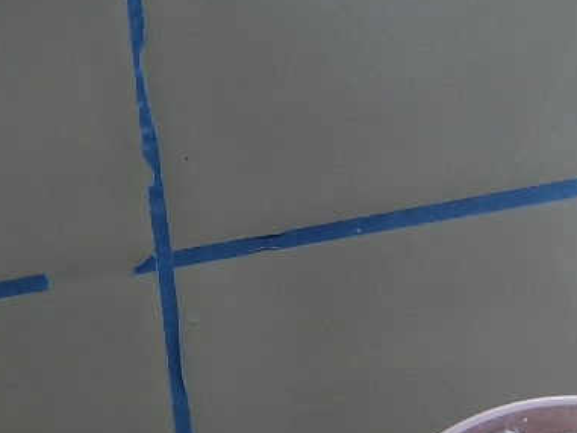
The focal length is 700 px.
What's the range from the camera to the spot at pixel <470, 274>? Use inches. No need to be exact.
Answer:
15 in.
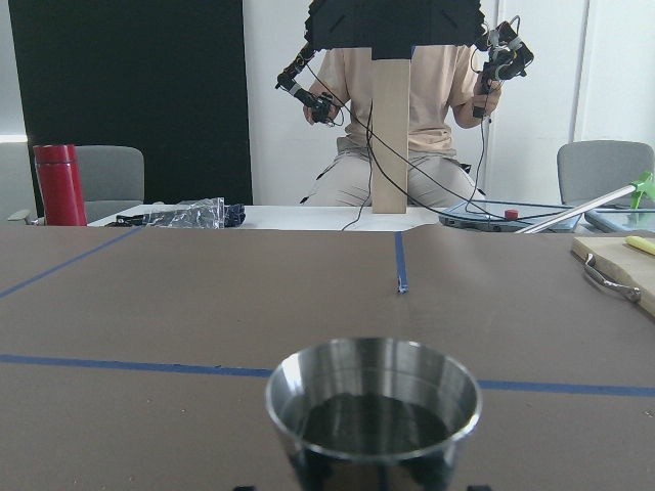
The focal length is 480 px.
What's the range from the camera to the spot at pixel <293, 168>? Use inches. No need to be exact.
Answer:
101 in.
